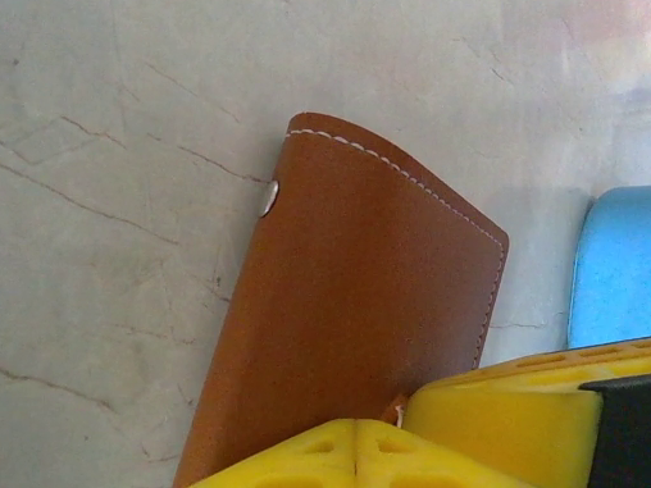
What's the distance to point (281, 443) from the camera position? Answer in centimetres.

8.0

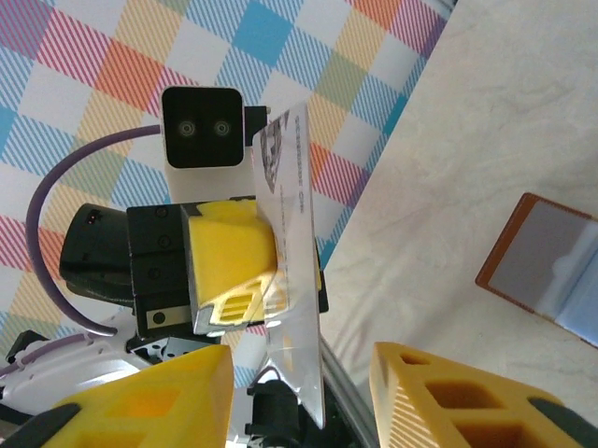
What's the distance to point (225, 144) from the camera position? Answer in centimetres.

19.5

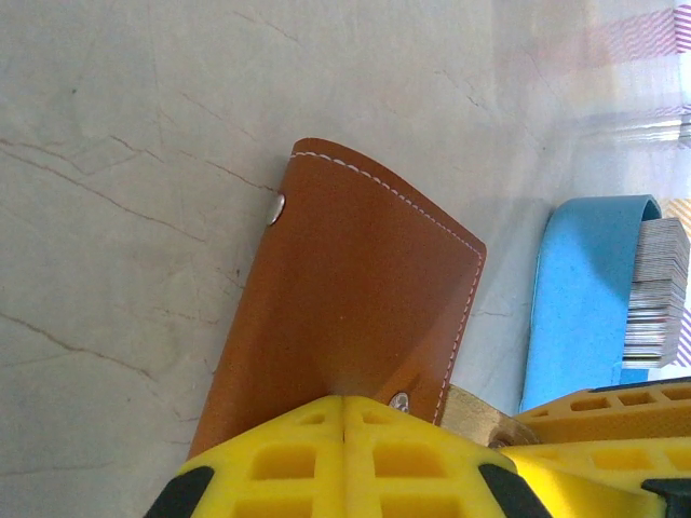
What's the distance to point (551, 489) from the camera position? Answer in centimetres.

8.7

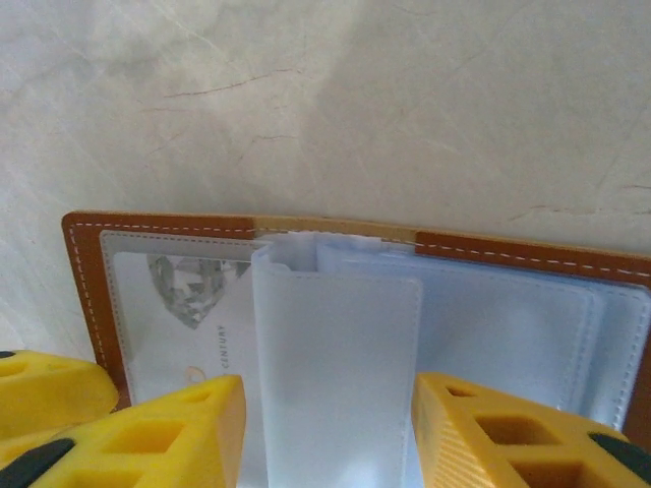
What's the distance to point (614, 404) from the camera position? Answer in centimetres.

8.1

